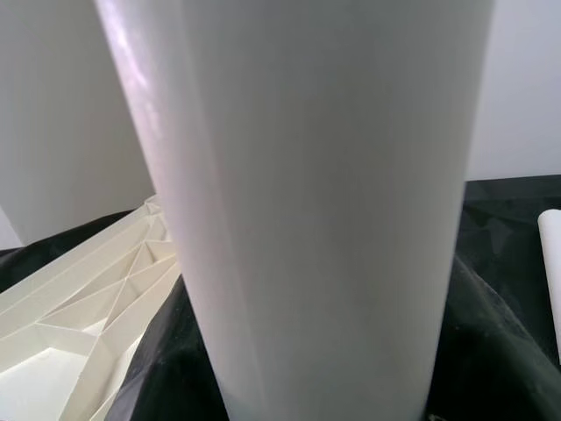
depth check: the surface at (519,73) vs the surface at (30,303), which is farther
surface at (519,73)
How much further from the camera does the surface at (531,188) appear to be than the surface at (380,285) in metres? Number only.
0.398
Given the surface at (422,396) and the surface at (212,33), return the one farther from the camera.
surface at (422,396)
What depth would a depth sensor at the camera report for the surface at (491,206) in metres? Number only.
0.475
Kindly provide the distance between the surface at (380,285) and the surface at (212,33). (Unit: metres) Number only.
0.043
